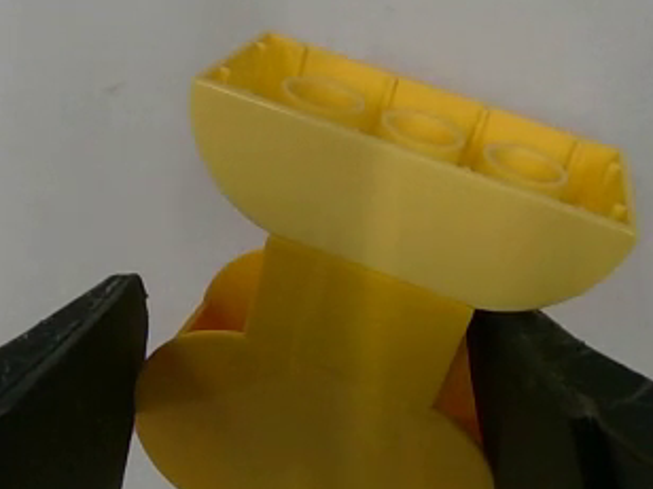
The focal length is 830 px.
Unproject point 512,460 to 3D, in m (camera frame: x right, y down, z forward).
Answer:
(0.026, 0.030, 0.116)

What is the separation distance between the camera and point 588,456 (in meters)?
0.081

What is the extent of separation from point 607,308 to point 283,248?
3.87 inches

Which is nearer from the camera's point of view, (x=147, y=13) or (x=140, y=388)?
(x=140, y=388)

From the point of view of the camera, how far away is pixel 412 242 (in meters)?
0.110

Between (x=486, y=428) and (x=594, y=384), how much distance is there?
3.9 cm

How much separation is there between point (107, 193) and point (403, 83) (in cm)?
9.8

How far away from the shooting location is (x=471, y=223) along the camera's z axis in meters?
0.107

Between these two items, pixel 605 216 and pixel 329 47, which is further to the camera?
pixel 329 47

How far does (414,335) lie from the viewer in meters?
0.118

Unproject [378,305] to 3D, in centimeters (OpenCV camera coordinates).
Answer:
(0.7, 0.9, 11.7)

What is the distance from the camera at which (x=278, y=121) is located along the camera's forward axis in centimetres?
10.7

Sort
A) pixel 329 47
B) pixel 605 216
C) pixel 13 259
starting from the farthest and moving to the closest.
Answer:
1. pixel 13 259
2. pixel 329 47
3. pixel 605 216

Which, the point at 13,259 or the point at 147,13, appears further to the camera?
the point at 13,259

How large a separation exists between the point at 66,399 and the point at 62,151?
0.109m

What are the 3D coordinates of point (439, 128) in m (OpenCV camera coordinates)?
(0.016, -0.016, 0.113)

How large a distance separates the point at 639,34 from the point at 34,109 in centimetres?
13.9

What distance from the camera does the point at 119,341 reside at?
132 mm

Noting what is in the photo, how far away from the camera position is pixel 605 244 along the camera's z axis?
105 millimetres

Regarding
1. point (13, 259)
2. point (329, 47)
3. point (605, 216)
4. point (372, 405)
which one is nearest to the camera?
point (605, 216)

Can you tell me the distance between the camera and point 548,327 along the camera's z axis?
11.6 cm

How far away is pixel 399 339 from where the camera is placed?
0.390 feet

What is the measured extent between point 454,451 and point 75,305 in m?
0.062
